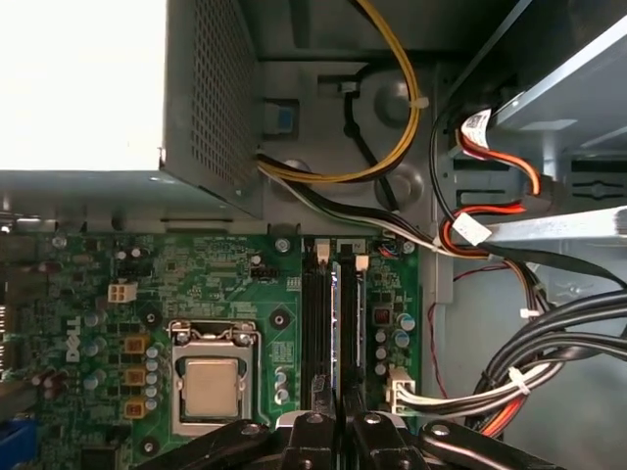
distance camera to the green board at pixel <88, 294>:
9 in.
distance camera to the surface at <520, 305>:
9 in.
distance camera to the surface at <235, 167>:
6 in.
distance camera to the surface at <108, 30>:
3 in.
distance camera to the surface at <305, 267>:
9 in.
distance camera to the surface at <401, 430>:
4 in.
